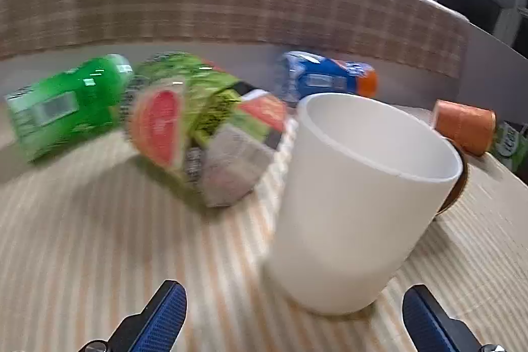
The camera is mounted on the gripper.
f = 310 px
In reality, the white cup at pixel x=370, y=174 is 6.3 cm wide.
The Euclidean distance from the white cup at pixel x=370, y=174 to the green bottle at pixel x=72, y=106 measures 24.0 cm.
The estimated depth of the white cup at pixel x=370, y=174 from the camera is 10.1 cm.
